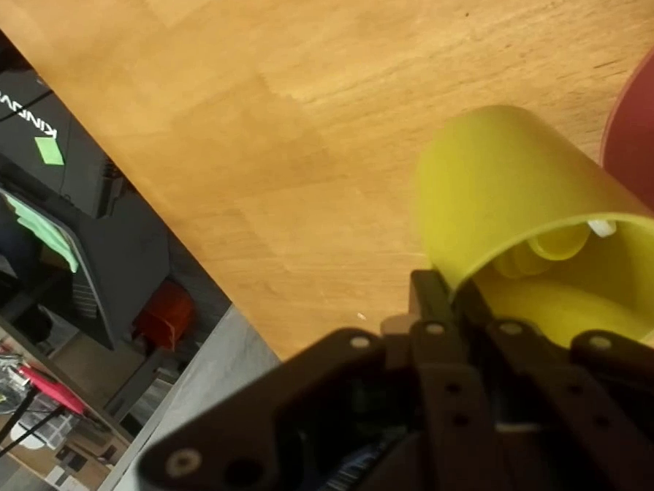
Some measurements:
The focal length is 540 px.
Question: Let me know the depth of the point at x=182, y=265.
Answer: It's 2.6 metres away.

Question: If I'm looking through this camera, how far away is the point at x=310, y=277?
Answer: It's roughly 0.5 metres from the lens.

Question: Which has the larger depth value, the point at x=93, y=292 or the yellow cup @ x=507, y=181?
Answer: It's the point at x=93, y=292.

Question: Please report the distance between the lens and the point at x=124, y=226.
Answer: Around 2.0 metres.

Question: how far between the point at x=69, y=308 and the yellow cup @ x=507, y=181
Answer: Roughly 2.6 metres in a straight line.

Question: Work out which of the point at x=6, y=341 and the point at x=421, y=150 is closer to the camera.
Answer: The point at x=421, y=150, by the look of it.

